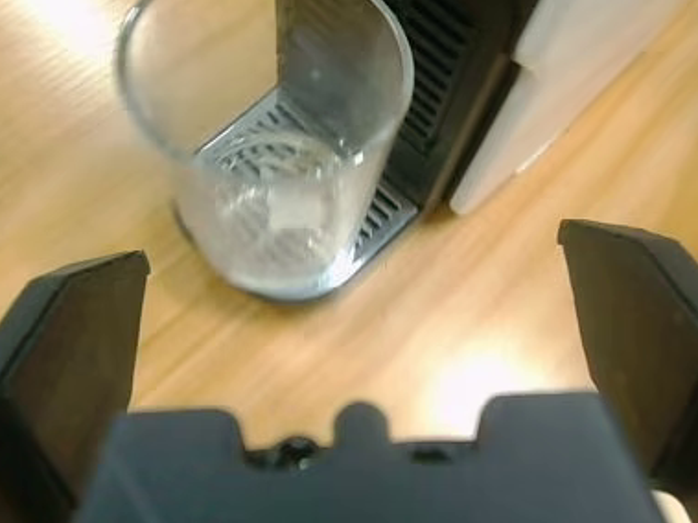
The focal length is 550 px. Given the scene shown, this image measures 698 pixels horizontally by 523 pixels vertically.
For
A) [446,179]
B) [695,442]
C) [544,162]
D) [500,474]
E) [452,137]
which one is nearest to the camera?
[500,474]

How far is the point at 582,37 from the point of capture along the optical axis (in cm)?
15.9

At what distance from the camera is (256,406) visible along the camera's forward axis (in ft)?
0.687

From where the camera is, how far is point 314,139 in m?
0.219

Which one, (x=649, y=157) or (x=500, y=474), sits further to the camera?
(x=649, y=157)

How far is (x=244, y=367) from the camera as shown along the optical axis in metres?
0.214

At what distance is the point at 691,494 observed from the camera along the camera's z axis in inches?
3.29

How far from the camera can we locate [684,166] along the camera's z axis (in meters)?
0.282

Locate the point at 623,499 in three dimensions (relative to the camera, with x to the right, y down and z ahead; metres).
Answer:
(0.024, 0.021, 0.047)

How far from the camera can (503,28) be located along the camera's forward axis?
0.452 ft

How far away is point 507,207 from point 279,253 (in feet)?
0.428

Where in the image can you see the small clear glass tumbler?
(266,120)

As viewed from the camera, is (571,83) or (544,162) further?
(544,162)

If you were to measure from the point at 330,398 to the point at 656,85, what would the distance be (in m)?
0.246

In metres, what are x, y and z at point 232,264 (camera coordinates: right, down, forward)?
(-0.040, 0.001, 0.188)

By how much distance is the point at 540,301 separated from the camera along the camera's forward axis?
242 millimetres

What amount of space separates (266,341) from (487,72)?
12.9cm

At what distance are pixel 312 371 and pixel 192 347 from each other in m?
0.049
